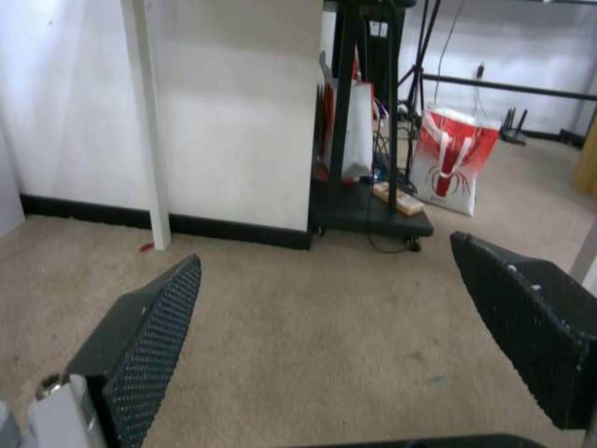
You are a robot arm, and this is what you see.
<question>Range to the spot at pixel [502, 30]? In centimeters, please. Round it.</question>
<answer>The camera sees the spot at pixel [502, 30] at a depth of 251 centimeters.</answer>
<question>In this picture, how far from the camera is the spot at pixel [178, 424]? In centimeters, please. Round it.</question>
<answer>The spot at pixel [178, 424] has a depth from the camera of 51 centimeters.</answer>
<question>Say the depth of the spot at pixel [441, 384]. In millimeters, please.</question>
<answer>The spot at pixel [441, 384] has a depth from the camera of 618 millimeters.</answer>
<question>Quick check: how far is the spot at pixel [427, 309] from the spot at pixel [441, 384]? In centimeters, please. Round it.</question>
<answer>A string stretched from the spot at pixel [427, 309] to the spot at pixel [441, 384] would measure 20 centimeters.</answer>
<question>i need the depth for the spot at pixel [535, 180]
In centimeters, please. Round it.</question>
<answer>The spot at pixel [535, 180] has a depth from the camera of 179 centimeters.</answer>
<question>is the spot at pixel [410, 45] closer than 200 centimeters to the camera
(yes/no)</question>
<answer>No.</answer>
